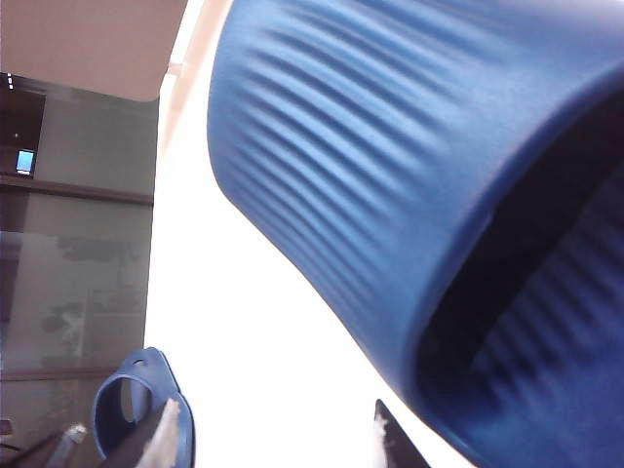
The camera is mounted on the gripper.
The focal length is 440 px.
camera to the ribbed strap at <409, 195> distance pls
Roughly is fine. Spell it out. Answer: Nine centimetres.
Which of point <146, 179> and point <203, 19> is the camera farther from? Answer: Point <146, 179>.
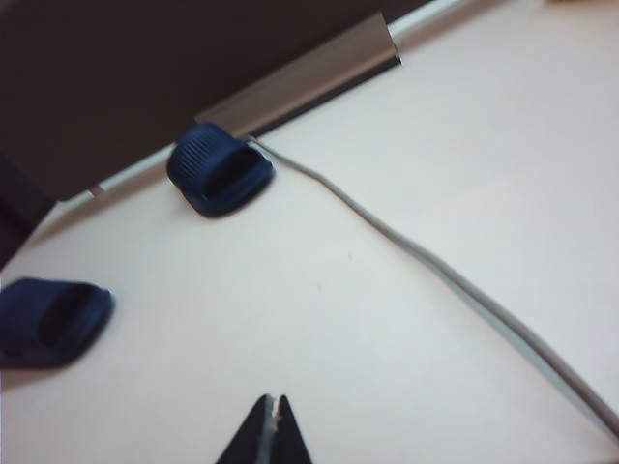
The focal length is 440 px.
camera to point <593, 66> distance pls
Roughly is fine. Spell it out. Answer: Forty-one centimetres.
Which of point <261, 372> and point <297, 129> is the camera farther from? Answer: Point <297, 129>.
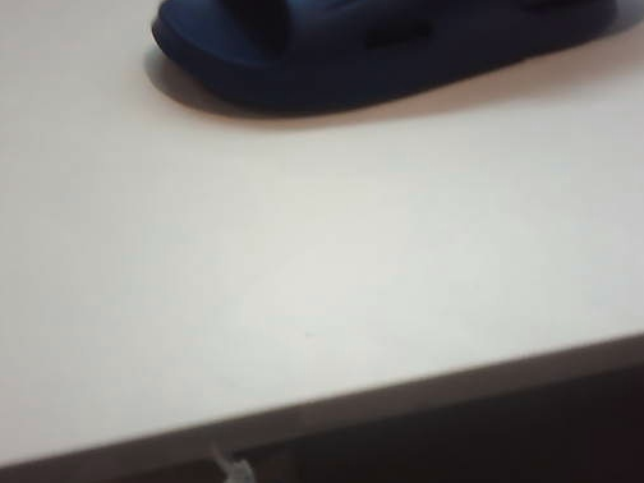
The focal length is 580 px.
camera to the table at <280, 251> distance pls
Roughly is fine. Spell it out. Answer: Twenty-three centimetres.
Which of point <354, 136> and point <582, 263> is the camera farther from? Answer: Point <354, 136>.
